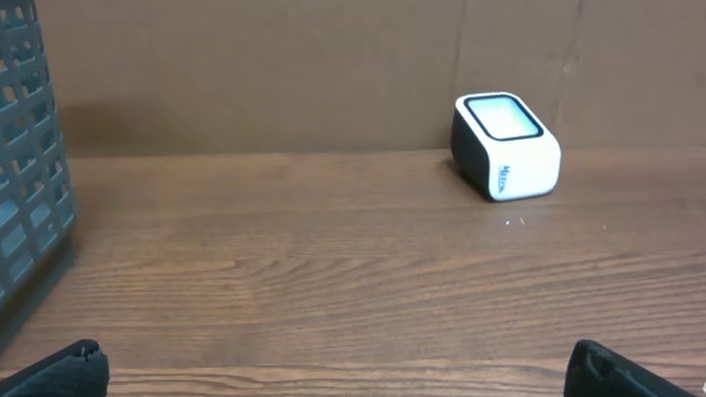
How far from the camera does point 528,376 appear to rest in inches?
11.17

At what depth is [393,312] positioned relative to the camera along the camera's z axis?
33.4 cm

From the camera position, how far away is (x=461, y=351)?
0.302 m

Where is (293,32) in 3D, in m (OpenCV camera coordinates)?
(-0.076, -0.210, 0.550)

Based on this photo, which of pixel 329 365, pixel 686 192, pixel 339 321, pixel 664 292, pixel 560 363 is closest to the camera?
pixel 560 363

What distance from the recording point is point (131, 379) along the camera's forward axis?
27.5 cm

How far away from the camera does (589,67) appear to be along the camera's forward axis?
1.904 ft

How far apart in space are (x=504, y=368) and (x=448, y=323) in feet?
0.167

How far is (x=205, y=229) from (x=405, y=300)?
0.219m

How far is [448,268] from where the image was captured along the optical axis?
0.384 m

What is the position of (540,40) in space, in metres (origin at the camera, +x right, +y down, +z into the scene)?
(0.236, -0.200, 0.562)

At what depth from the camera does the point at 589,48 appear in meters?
0.569

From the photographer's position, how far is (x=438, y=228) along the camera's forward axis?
1.450 ft

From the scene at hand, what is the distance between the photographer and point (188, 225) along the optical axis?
0.442 m

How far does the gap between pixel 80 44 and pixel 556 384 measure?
0.652 meters

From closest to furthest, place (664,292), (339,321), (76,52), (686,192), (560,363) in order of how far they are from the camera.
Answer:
1. (560,363)
2. (339,321)
3. (664,292)
4. (686,192)
5. (76,52)

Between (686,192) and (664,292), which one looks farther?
(686,192)

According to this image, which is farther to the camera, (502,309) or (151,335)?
(502,309)

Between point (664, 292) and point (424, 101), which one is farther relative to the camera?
point (424, 101)

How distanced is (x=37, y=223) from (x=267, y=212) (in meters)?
0.210

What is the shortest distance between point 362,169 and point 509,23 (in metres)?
0.257

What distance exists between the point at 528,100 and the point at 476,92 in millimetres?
73

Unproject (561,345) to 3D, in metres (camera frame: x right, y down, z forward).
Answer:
(0.146, 0.104, 0.307)
